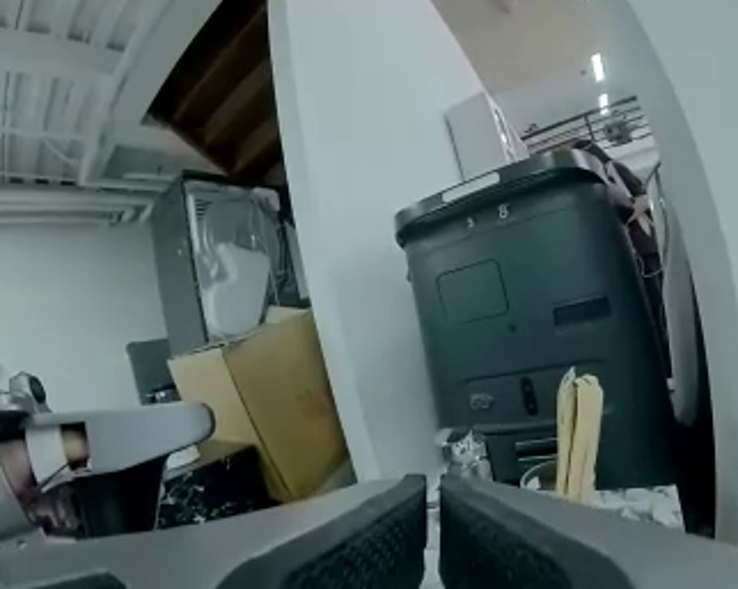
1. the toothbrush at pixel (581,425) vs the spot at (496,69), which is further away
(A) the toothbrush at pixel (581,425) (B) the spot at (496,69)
B
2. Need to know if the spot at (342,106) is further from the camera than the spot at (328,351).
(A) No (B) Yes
B
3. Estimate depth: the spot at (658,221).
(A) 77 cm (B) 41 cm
A
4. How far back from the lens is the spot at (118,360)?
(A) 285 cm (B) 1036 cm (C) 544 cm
A
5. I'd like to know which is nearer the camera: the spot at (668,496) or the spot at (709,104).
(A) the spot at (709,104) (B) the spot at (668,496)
A
